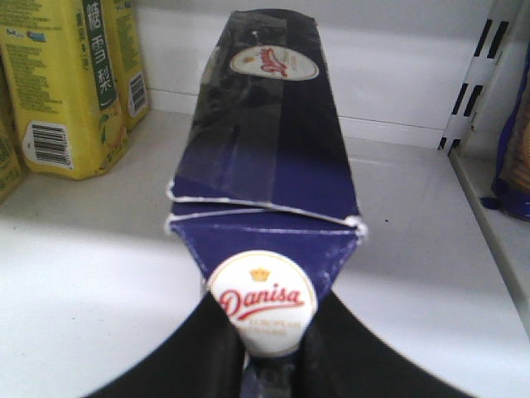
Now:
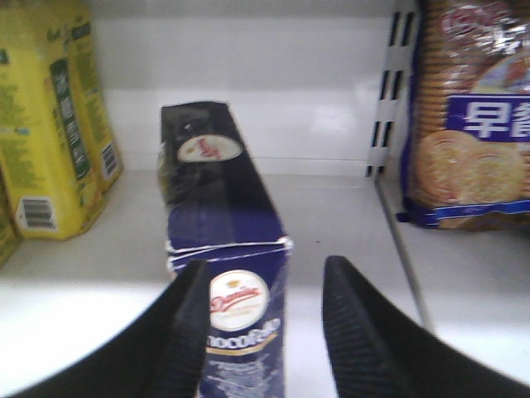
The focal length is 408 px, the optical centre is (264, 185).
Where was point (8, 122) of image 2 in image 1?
[20, 21]
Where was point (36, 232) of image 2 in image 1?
[46, 166]
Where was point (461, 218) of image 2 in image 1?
out of view
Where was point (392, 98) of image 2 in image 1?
[488, 56]
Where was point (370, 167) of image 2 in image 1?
[444, 139]
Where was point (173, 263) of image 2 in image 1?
moved
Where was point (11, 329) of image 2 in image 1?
[3, 282]
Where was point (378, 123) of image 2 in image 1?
[465, 85]
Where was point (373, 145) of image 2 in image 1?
[453, 112]
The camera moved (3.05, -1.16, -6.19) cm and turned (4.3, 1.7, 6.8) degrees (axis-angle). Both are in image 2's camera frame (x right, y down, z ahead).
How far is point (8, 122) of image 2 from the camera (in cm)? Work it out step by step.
Same point in image 1: (20, 21)
Lens distortion: small
With the camera's turn undone = (20, 21) rotated by (-4.3, -1.7, -6.8) degrees = (-6, 83)
Shift in y = 83 - 122 = -39 px
Pixels from centre = 83 - 185 = -102 px
Depth = (focal length * move down - pixels from centre * move ahead) / shift = (408 * (-1.16) - (-102) * (-6.19)) / (-39) = (-473.28 - 631.38) / (-39) = -1104.66 / (-39) = 28.3 cm
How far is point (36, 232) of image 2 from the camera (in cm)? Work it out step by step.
Same point in image 1: (46, 166)
Lens distortion: small
With the camera's turn undone = (46, 166) rotated by (-4.3, -1.7, -6.8) degrees = (31, 224)
Shift in y = 224 - 232 = -8 px, too small to triangulate
Estimated depth ≈ 32.8 cm
